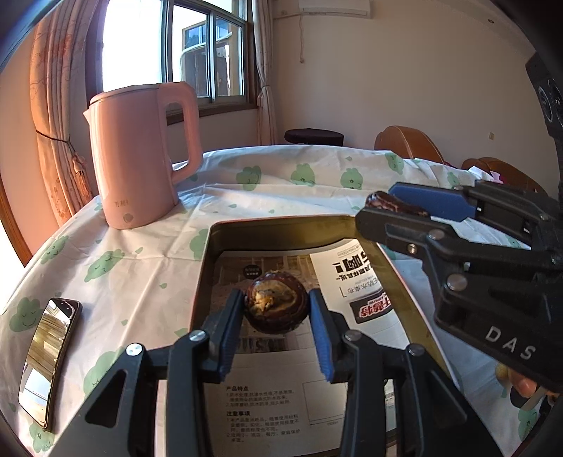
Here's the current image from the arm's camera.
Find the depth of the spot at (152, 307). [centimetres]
16.7 centimetres.
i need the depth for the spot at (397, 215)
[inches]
3.5 inches.
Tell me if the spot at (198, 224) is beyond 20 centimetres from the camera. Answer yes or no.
Yes.
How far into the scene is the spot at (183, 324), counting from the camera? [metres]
0.157 metres.
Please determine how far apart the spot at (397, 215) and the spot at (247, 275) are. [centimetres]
15.1 centimetres.
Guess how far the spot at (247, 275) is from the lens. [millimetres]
205 millimetres.
